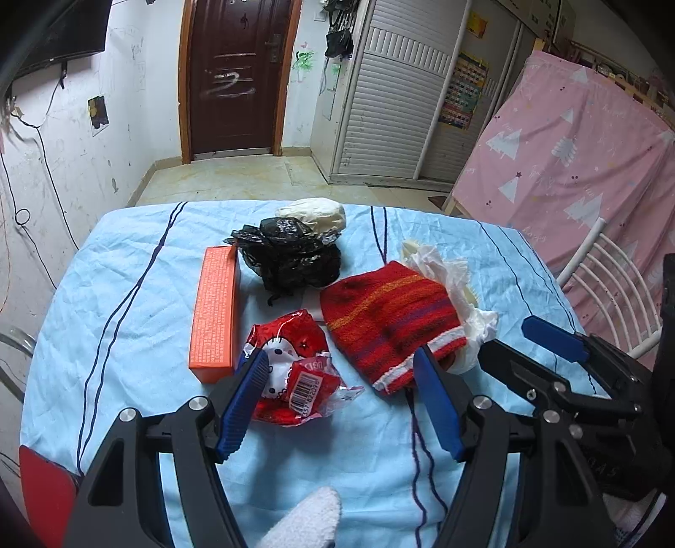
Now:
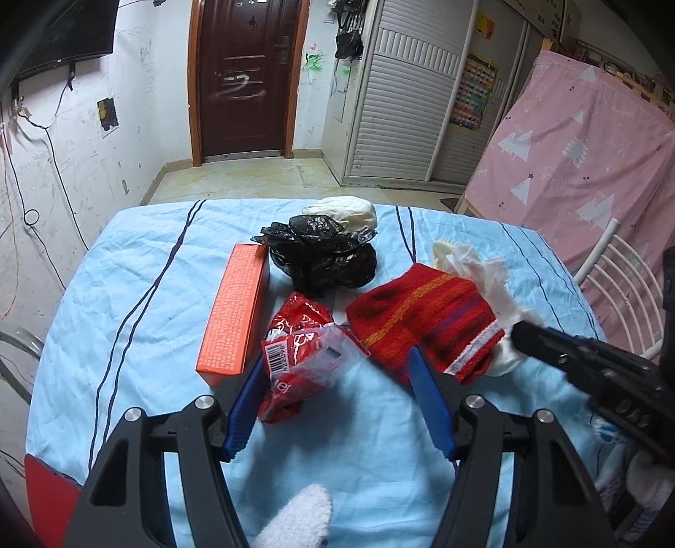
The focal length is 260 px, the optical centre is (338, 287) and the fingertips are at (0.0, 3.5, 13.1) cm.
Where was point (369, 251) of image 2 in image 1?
[333, 251]
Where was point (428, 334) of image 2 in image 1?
[387, 327]
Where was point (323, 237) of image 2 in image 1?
[289, 239]
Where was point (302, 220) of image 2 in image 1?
[272, 222]
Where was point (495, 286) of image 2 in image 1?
[454, 287]
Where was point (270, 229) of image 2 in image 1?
[240, 232]
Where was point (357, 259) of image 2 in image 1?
[321, 259]
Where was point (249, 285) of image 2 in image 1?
[225, 284]
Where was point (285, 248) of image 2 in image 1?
[255, 250]
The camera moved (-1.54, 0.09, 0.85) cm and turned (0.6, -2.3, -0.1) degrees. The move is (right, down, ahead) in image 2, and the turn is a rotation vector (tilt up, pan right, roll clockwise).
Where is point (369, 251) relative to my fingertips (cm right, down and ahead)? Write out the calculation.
In image 1: (333, 251)
Lens distortion: small
With the camera's turn undone = (333, 251) rotated by (-0.6, 2.3, 0.1) degrees = (343, 254)
Shift in x = 343 - 369 = -26 px
Pixels from centre = 343 - 338 = 5 px
Depth = (focal length * move right - pixels from centre * move ahead) / shift = (260 * (-1.54) - 5 * 0.85) / (-26) = (-400.4 - 4.25) / (-26) = -404.65 / (-26) = 15.6 cm
Right of the camera = (x - centre x) * depth / focal length = (369 - 338) * 15.6 / 260 = 1.9 cm
Down from the camera = (y - centre y) * depth / focal length = (251 - 287) * 15.6 / 260 = -2.2 cm
From the fingertips = (right, down, depth) - fingertips = (1.9, -2.2, 15.6) - (0.0, 3.5, 13.1) = (1.9, -5.7, 2.5) cm
Between the fingers? no
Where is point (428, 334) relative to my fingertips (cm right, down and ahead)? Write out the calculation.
In image 1: (387, 327)
Lens distortion: too large to triangulate
Depth by eye: about 13.6 cm
Right of the camera: about 4.9 cm
Down from the camera: about 2.6 cm
From the fingertips = (right, down, depth) - fingertips = (4.9, 2.6, 13.6) - (0.0, 3.5, 13.1) = (4.9, -0.9, 0.5) cm
Between the fingers? maybe
